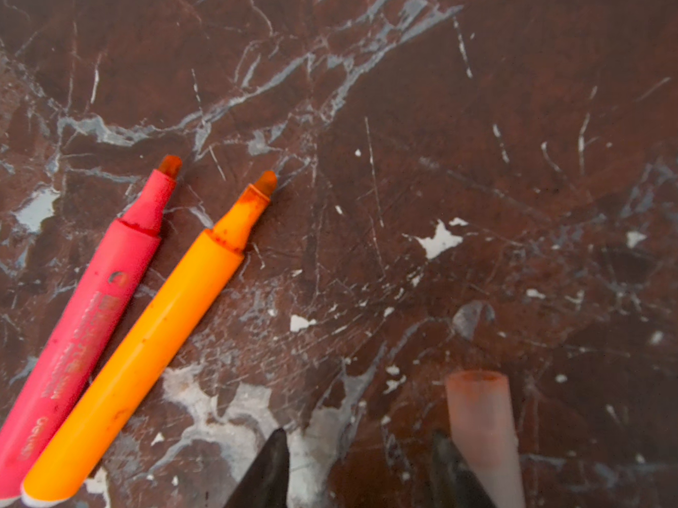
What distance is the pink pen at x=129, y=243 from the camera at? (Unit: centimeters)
From the viewpoint of this photo, the pink pen at x=129, y=243 is 11.4 cm away.

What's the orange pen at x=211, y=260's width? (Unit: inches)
To fit around the orange pen at x=211, y=260, the fingers should spread 0.6 in.

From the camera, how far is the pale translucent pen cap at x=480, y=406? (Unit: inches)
The distance between the lens and the pale translucent pen cap at x=480, y=406 is 3.8 in.

